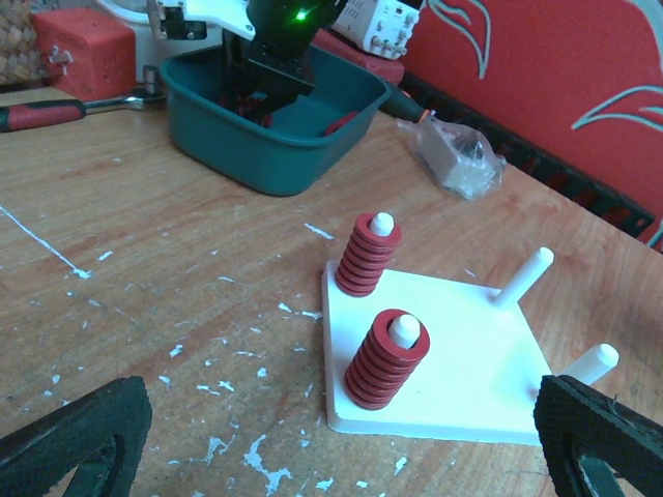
* **L/R of the red block at (83, 52) w.r.t. gripper:** Left.
* **the plate at (466, 362) left-right relation to gripper:** Right.
* **fingertip approach offset of the red block at (83, 52):** 312 millimeters.
